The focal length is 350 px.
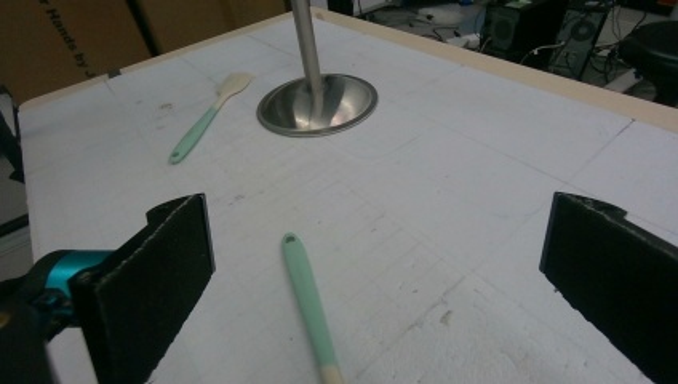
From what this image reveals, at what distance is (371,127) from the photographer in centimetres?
37.3

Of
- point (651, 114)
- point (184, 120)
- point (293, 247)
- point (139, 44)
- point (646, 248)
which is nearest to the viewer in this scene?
point (646, 248)

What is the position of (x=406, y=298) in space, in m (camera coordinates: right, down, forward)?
(0.044, 0.069, 0.223)

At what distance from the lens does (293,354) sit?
0.205 metres

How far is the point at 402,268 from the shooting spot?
240 mm

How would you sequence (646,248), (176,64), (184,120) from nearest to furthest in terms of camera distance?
(646,248) → (184,120) → (176,64)

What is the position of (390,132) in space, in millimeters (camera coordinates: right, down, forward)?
(54, -62, 363)

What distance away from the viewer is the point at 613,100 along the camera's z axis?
37.0cm

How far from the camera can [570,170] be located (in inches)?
11.52

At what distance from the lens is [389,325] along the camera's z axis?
21.2cm

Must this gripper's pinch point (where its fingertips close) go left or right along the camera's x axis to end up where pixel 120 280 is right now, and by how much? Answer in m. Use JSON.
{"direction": "left", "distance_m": 0.047}

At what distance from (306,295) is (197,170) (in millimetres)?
195

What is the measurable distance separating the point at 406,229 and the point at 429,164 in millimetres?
82

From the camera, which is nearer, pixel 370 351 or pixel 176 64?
pixel 370 351

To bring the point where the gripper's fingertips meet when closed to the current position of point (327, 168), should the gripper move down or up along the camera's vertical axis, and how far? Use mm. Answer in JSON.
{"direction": "up", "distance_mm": 28}

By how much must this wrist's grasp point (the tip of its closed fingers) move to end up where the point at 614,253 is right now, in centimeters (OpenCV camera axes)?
(4.6, 0.6, -4.4)

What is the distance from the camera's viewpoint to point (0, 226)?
1.237 m

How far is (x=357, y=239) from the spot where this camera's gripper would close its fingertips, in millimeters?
154

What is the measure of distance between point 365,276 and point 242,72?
39.6 centimetres

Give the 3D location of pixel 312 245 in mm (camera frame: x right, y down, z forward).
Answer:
(-20, 41, 264)

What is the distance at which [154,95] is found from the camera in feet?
1.622

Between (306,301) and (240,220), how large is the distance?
10.3 cm

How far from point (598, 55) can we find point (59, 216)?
2113mm

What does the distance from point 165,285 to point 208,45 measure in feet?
2.207

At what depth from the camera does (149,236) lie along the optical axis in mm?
71

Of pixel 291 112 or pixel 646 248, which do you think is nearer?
pixel 646 248

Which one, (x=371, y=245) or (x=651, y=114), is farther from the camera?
(x=651, y=114)
